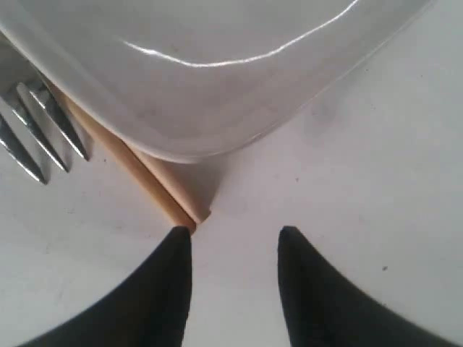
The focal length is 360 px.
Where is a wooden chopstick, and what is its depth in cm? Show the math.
Location: (111, 142)
Endpoints: (65, 94), (194, 230)
Apparent span = sqrt((194 - 65)^2 + (230 - 94)^2) = 187 px
Actual span ≈ 6.9 cm
Distance = focal length * actual span / apparent span = 360 * 6.9 / 187 = 13.3 cm
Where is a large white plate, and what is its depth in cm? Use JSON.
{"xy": [189, 79], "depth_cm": 14.0}
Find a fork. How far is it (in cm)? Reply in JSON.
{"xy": [24, 93], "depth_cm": 12.6}
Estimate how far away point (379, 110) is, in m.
0.16
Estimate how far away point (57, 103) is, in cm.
12.6
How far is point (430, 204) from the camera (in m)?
0.17
